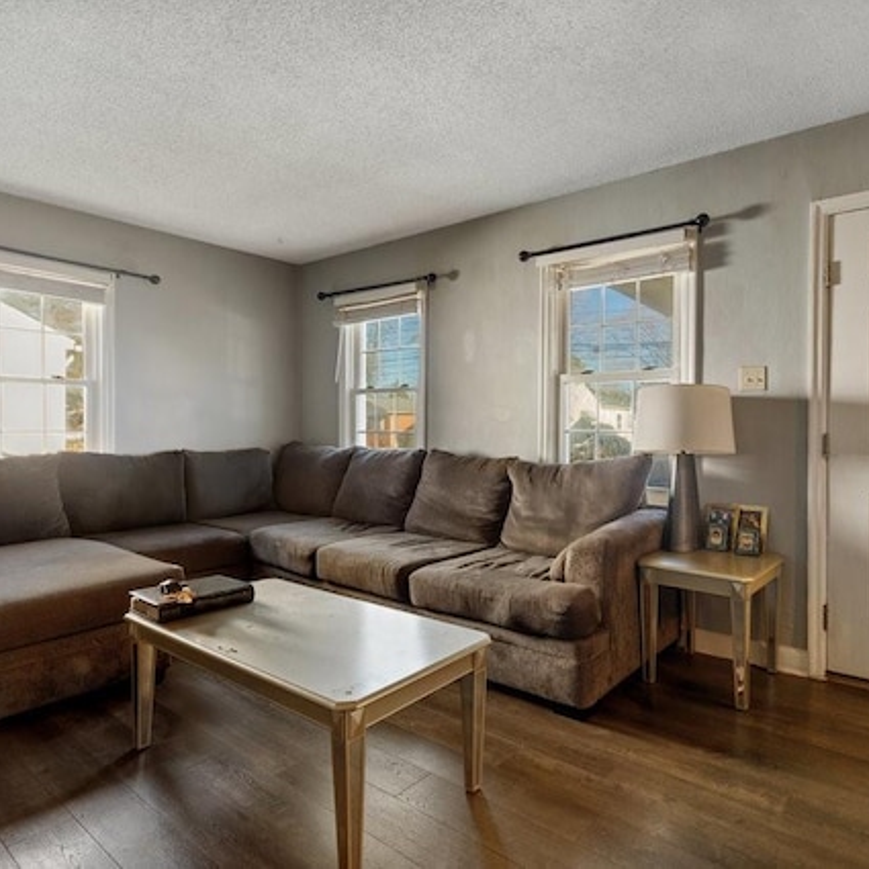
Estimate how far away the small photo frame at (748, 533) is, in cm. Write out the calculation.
Edges: (752, 505), (748, 556)
Physical span ~ 22.7 cm
Apparent span = sqrt((752 - 748)**2 + (556 - 505)**2) = 51 px
Focal length ~ 600 px
Depth = focal length * physical span / apparent span = 600 * 22.7 / 51 = 267.1 cm
